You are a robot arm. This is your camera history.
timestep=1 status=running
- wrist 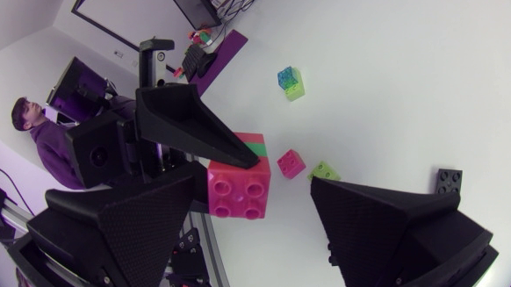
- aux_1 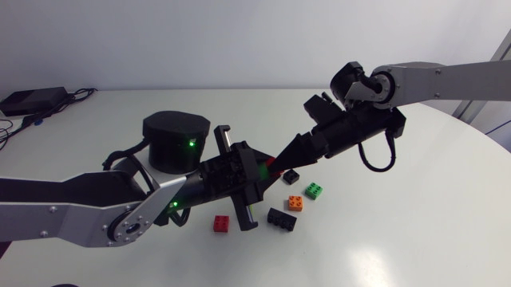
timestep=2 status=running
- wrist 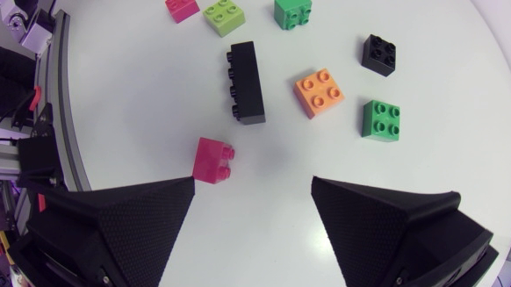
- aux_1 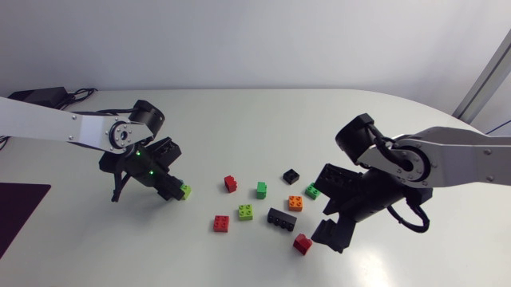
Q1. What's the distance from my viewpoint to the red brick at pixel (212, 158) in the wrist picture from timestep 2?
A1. 14.2 cm

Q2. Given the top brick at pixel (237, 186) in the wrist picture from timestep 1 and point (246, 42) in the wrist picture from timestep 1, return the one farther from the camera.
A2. Point (246, 42) in the wrist picture from timestep 1

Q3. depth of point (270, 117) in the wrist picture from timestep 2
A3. 17.3 cm

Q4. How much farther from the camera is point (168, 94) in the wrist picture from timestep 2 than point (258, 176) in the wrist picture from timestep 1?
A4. 8.5 cm

